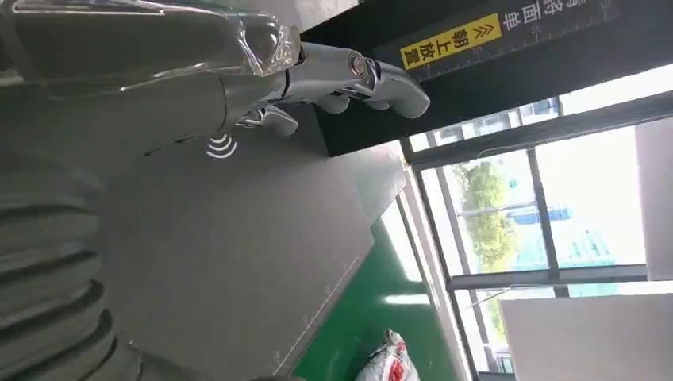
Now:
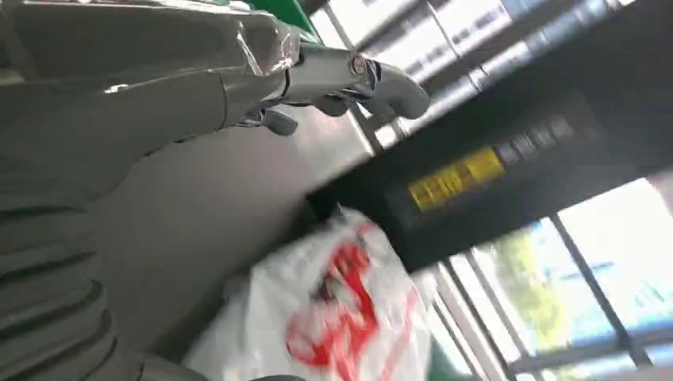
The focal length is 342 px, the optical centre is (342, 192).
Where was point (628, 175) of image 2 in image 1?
[624, 64]
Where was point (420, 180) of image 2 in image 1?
[413, 40]
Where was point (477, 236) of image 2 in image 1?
[456, 109]
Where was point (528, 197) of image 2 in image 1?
[517, 74]
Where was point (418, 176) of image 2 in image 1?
[412, 35]
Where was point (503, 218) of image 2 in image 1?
[487, 94]
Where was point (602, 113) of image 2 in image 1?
out of view
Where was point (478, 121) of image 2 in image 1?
out of view
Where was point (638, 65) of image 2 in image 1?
out of view
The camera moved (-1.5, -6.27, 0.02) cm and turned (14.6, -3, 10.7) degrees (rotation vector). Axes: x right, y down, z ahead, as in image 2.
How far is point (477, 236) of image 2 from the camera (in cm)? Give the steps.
Match in image 1: (456, 109)
Lens distortion: small
Without the rotation = (456, 109) rotated by (-14.6, 3, -10.7) degrees = (463, 176)
Disparity in y = 176 - 236 = -60 px
Pixels from centre = 176 - 192 = -16 px
Depth = (focal length * move down - pixels from centre * move ahead) / disparity = (342 * (-6.27) - (-16) * 0.02) / (-60) = (-2144.34 - (-0.32)) / (-60) = -2144.02 / (-60) = 35.7 cm
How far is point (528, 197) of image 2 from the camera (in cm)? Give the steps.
Match in image 1: (517, 74)
Lens distortion: small
Without the rotation = (517, 74) rotated by (-14.6, 3, -10.7) degrees = (512, 133)
Disparity in y = 133 - 197 = -64 px
Pixels from centre = 133 - 192 = -59 px
Depth = (focal length * move down - pixels from centre * move ahead) / disparity = (342 * (-6.27) - (-59) * 0.02) / (-64) = (-2144.34 - (-1.18)) / (-64) = -2143.16 / (-64) = 33.5 cm
